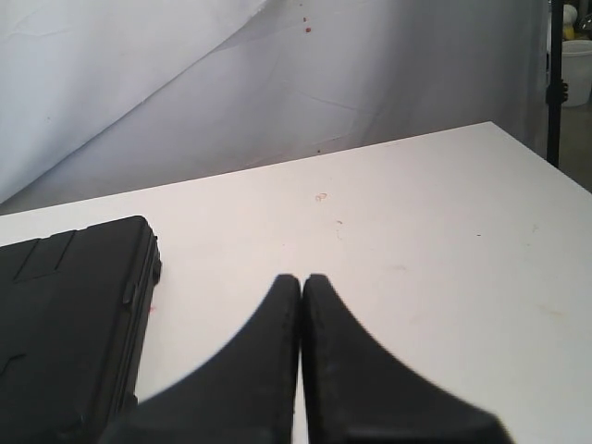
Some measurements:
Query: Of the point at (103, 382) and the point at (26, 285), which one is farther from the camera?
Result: The point at (26, 285) sits farther back.
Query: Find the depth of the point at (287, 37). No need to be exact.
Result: About 90cm from the camera.
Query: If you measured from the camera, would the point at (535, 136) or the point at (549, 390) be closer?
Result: The nearer one is the point at (549, 390).
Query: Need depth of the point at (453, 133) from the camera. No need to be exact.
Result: I'd say 70cm.
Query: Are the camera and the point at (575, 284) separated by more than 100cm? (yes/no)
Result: no
